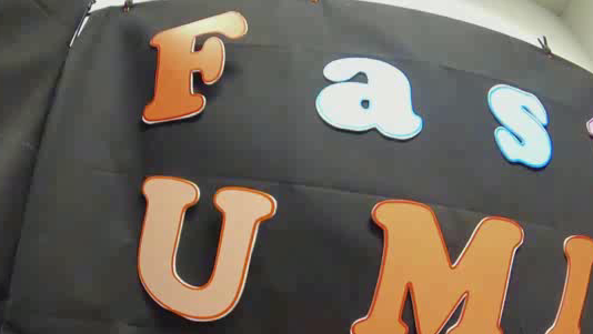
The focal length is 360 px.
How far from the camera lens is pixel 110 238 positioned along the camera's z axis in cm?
56.1

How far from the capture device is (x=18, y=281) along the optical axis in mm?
494

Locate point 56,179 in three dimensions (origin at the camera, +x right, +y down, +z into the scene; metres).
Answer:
(-0.447, 0.008, 0.562)

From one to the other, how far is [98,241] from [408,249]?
54.9cm

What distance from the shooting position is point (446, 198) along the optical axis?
595 millimetres

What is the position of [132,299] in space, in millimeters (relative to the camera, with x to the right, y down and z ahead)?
(-287, 266, 542)

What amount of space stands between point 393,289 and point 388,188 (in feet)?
0.61

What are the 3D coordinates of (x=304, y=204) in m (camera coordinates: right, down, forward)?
(0.014, 0.068, 0.579)

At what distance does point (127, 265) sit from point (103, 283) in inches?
2.41

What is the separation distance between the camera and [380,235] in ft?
1.87

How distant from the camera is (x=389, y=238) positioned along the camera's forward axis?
0.57m

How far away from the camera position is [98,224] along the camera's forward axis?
1.841ft

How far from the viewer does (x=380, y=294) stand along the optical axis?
0.54 meters

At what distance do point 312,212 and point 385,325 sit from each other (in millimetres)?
247

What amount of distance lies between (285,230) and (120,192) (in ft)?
1.02

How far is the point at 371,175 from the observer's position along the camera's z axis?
0.60 m

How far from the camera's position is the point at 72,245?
0.54 meters
